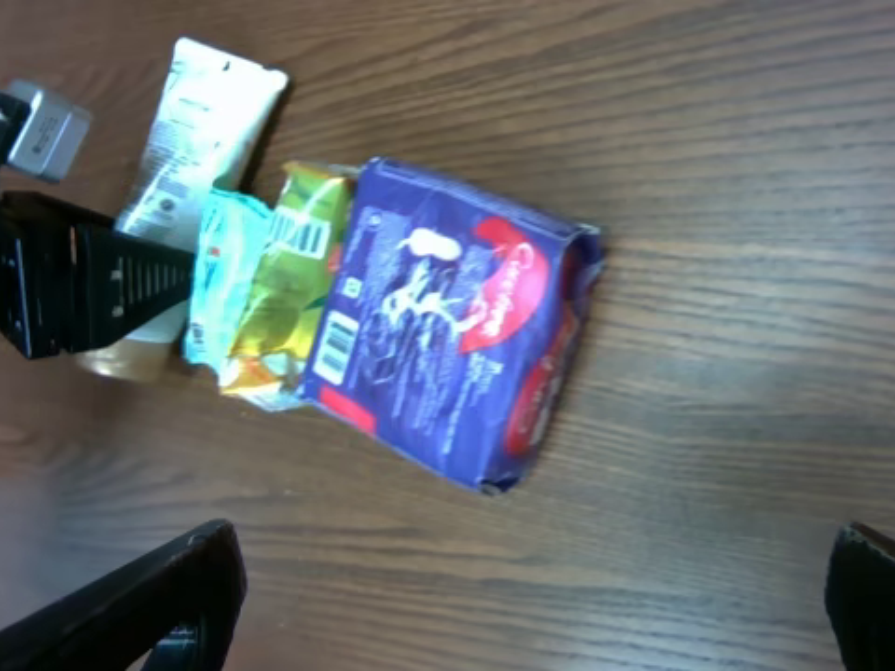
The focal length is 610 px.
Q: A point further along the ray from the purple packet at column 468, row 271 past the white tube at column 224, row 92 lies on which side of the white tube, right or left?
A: left
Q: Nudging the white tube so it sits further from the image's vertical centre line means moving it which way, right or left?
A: left
